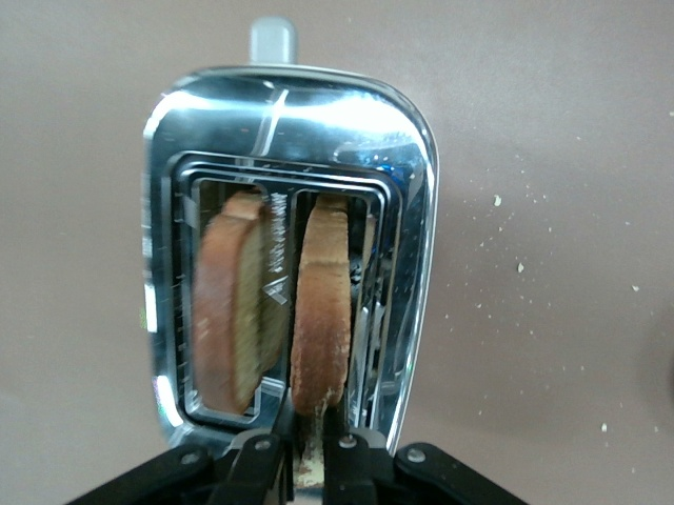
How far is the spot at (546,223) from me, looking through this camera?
Approximately 14 in.
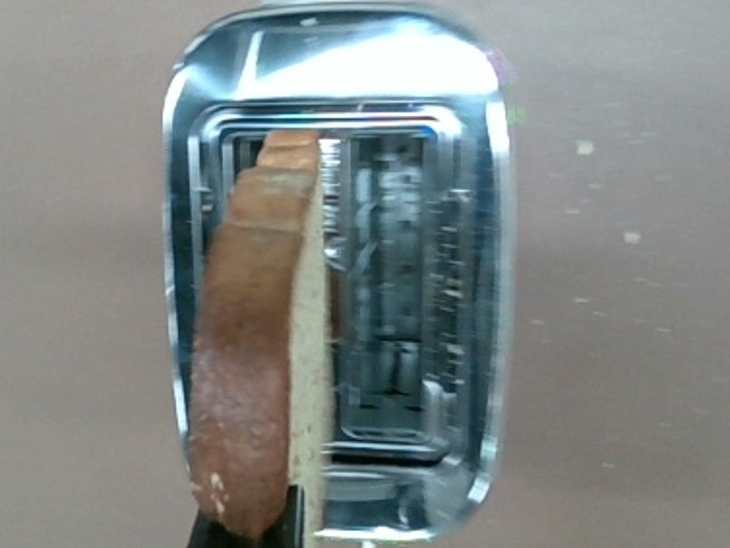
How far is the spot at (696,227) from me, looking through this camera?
Approximately 19 in.
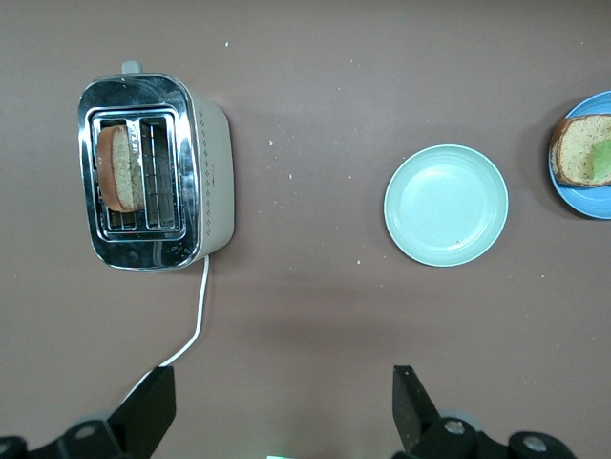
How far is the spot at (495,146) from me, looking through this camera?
Approximately 24 in.
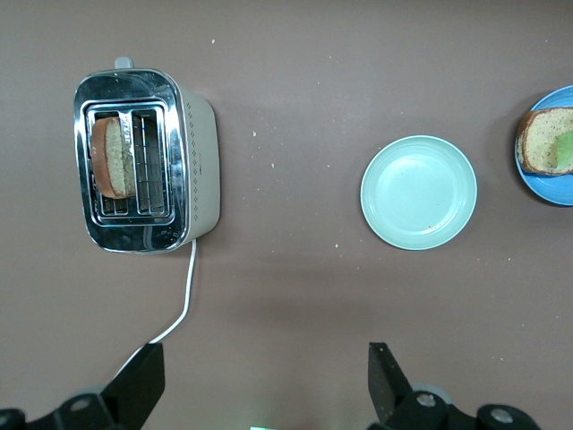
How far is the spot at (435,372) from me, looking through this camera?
Approximately 26 in.
